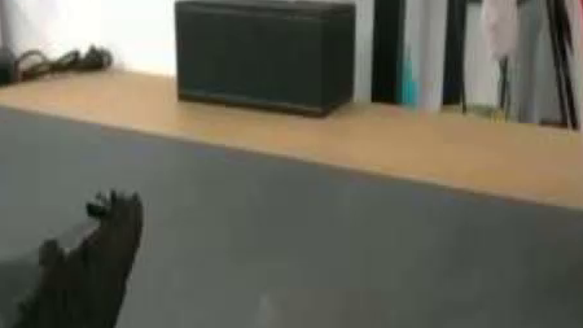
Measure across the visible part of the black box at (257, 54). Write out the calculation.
Actual span: about 22.5 cm
Endpoints: (175, 49), (353, 60)
Span in the image = sqrt((353 - 175)^2 + (60 - 49)^2) = 178 px
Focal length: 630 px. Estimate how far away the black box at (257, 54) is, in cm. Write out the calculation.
Distance from the camera = focal length * actual span / span in the image = 630 * 22.5 / 178 = 79.6 cm
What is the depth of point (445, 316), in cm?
37.6
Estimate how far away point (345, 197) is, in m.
0.532
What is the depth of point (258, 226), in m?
0.479
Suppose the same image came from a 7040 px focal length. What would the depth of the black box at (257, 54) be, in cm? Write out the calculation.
Distance from the camera = focal length * actual span / span in the image = 7040 * 22.5 / 178 = 889.9 cm
